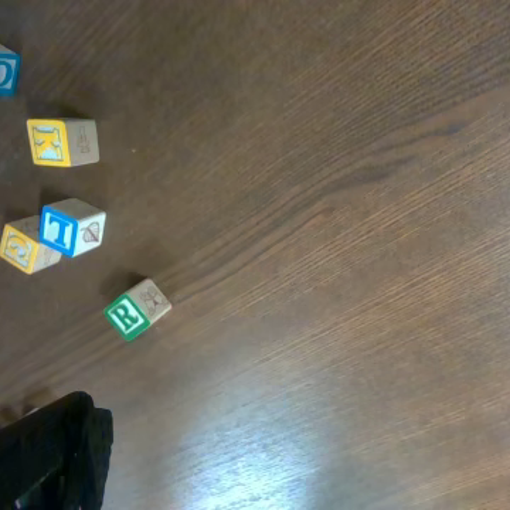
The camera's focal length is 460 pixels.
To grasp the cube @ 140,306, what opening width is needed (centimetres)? 3.0 centimetres
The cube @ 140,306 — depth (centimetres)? 33.9 centimetres
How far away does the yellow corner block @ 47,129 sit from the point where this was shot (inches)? 12.0 inches
